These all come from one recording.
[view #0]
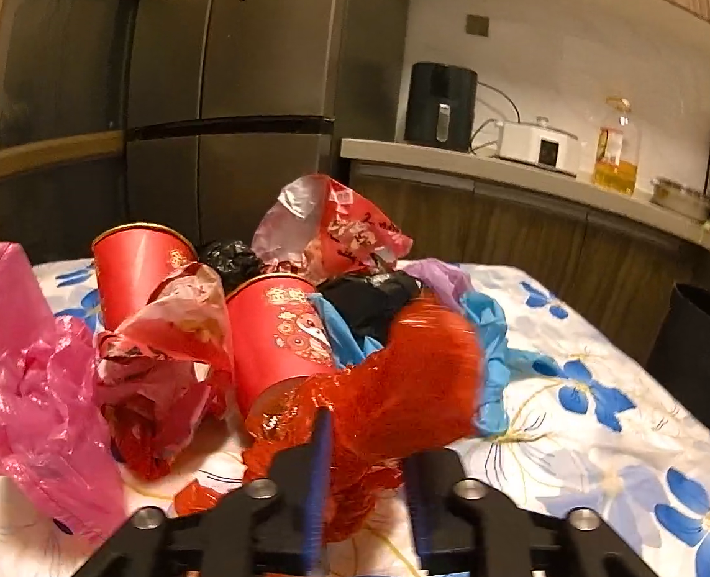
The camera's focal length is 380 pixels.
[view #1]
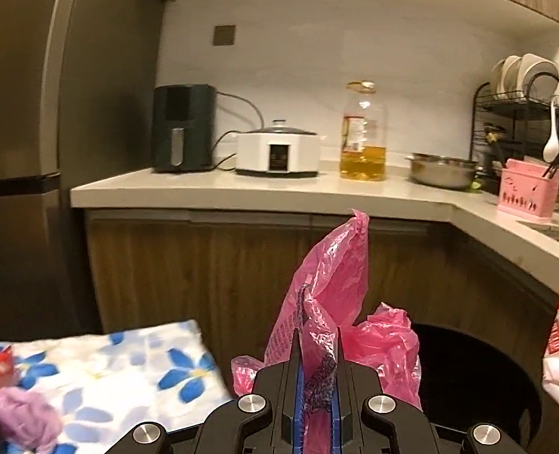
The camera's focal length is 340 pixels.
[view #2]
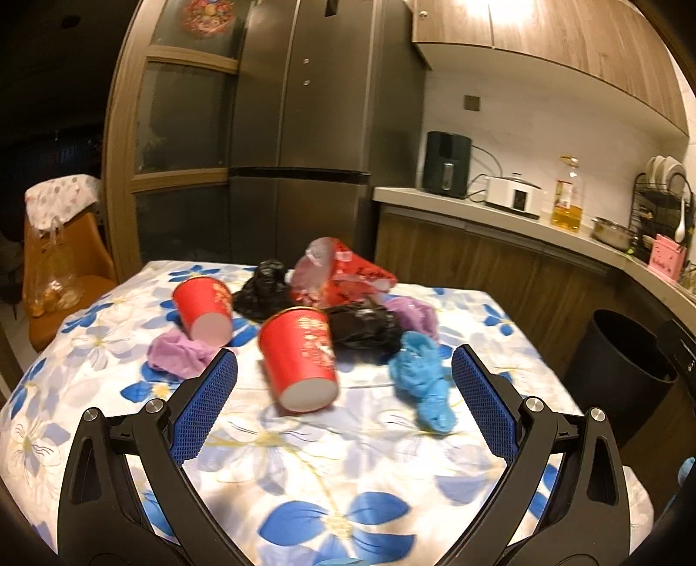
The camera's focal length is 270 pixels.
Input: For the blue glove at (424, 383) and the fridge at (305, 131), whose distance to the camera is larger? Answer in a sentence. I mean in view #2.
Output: For the blue glove at (424, 383) versus the fridge at (305, 131), the deeper object is the fridge.
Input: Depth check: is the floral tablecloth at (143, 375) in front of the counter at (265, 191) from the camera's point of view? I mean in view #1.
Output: yep
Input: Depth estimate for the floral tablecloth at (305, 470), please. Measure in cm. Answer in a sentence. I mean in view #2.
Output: The estimated depth of the floral tablecloth at (305, 470) from the camera is 15.8 centimeters.
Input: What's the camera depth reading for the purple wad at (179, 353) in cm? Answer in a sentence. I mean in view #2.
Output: The estimated depth of the purple wad at (179, 353) from the camera is 21.5 centimeters.
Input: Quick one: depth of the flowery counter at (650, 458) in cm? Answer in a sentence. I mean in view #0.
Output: The distance between the lens and the flowery counter at (650, 458) is 18.3 centimeters.
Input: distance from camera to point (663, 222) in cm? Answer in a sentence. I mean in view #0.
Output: Measured from the camera, point (663, 222) is 69.9 centimeters away.
